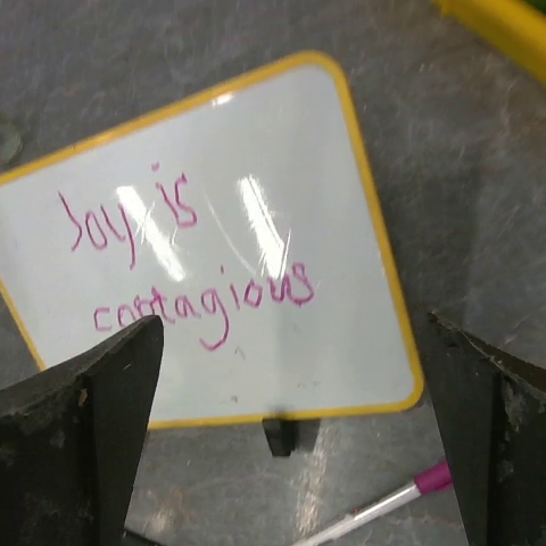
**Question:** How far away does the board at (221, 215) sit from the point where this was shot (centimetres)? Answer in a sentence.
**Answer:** Relative to the camera, the board at (221, 215) sits at a depth of 26.6 cm.

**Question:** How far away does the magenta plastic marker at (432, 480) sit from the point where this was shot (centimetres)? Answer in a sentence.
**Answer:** Relative to the camera, the magenta plastic marker at (432, 480) sits at a depth of 27.3 cm.

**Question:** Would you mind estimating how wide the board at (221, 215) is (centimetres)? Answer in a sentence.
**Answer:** The board at (221, 215) has a width of 21.0 cm.

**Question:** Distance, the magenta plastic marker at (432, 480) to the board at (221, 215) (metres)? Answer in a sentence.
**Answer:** The vector from the magenta plastic marker at (432, 480) to the board at (221, 215) has a length of 0.208 m.

